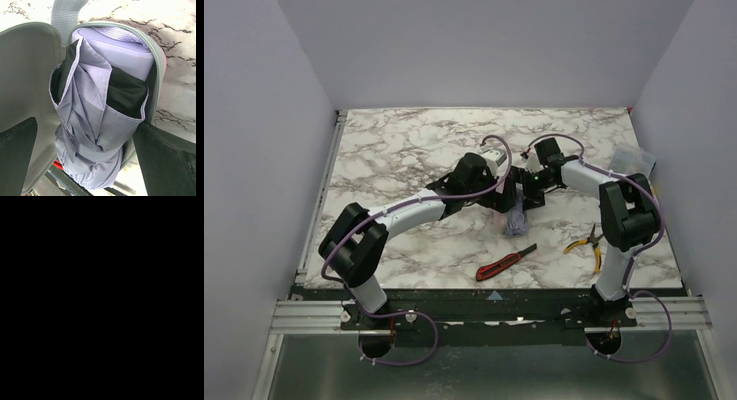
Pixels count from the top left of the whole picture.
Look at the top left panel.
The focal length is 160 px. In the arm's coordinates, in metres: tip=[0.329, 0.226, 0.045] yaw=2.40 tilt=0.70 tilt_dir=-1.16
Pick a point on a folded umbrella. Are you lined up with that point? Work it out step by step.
Folded umbrella: at (93, 94)
Going straight down, the gripper lands at: (83, 120)
Offset right in the picture ≈ 0.017 m
Offset up in the picture ≈ 0.040 m
Picture right, in the arm's axes = (cos(yaw), sin(yaw)) = (cos(2.40), sin(2.40)) = (-0.737, 0.675)
Picture up, in the arm's axes = (-sin(yaw), cos(yaw)) = (-0.675, -0.737)
Move = offset right × picture right + offset up × picture up = 0.017 × (-0.737, 0.675) + 0.040 × (-0.675, -0.737) = (-0.040, -0.018) m
New position = tip + move = (0.329, 0.226) + (-0.040, -0.018) = (0.289, 0.208) m
Distance to move = √((-0.040)² + (-0.018)²) = 0.044 m
Lined up (within 0.02 m)? 0.044 ≥ 0.02, so no
